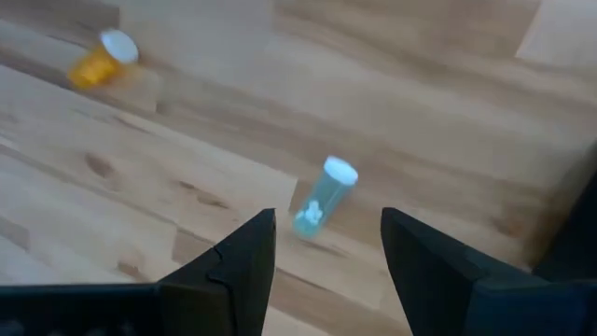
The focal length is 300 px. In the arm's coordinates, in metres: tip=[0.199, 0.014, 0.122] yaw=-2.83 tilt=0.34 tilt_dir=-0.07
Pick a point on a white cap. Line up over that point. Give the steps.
White cap: pixel (339, 168)
Spot straight below the gripper: (373, 152)
Error right in the image ≈ -0.026 m
Error up in the image ≈ -0.014 m
Image right, in the arm's axes = (cos(yaw), sin(yaw)) = (cos(-2.83), sin(-2.83)) = (-0.952, -0.307)
Image up, in the arm's axes = (-sin(yaw), cos(yaw)) = (0.307, -0.952)
Move = error right · image right + error up · image up = -0.026 · (-0.952, -0.307) + (-0.014) · (0.307, -0.952) = (0.020, 0.021) m
Target = tip + move = (0.199, 0.014) + (0.020, 0.021) = (0.219, 0.035) m
Distance to move = √(0.020² + 0.021²) = 0.029 m
Lined up before the move (within 0.02 m)? 0.029 ≥ 0.02, so no
